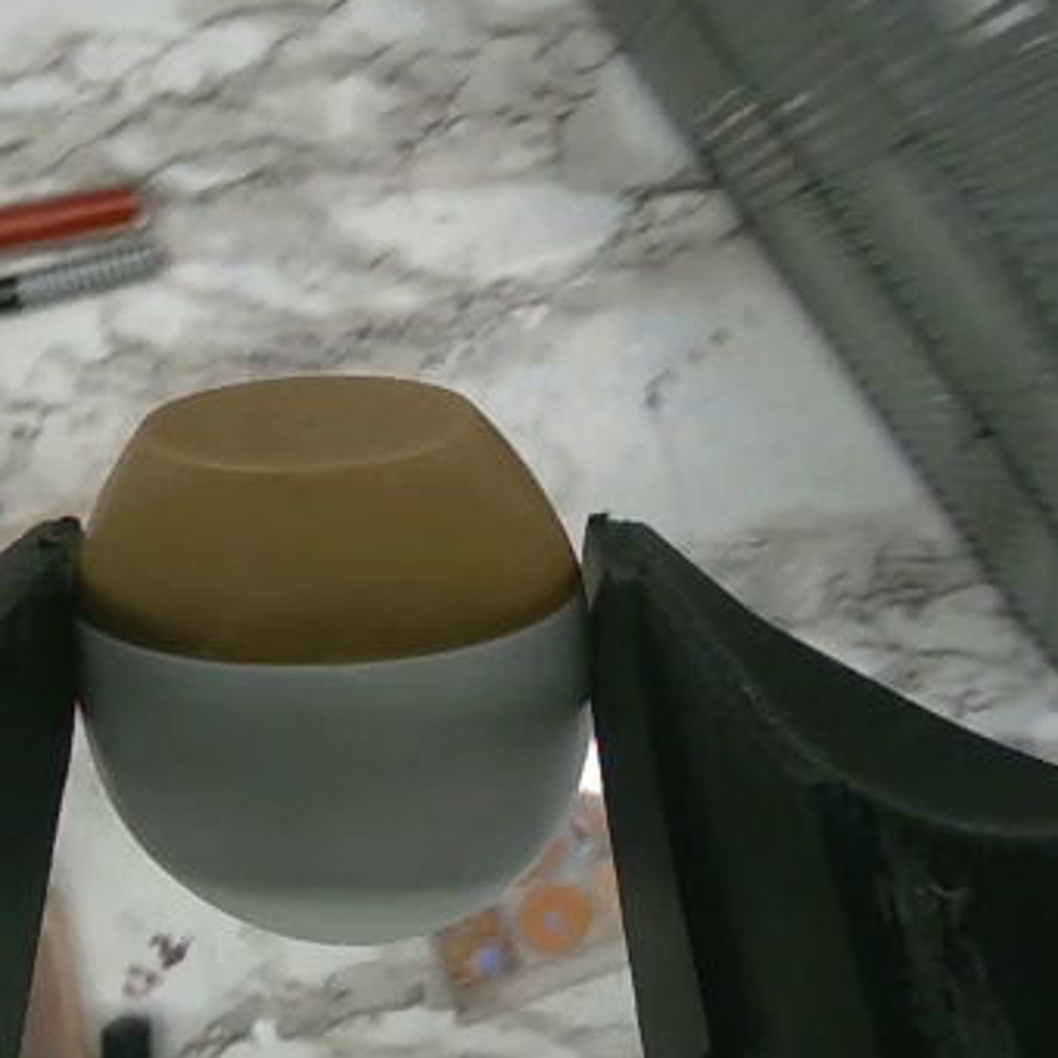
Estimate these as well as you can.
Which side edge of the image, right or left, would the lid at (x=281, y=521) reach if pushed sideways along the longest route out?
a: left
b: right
b
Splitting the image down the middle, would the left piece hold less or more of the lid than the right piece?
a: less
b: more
b
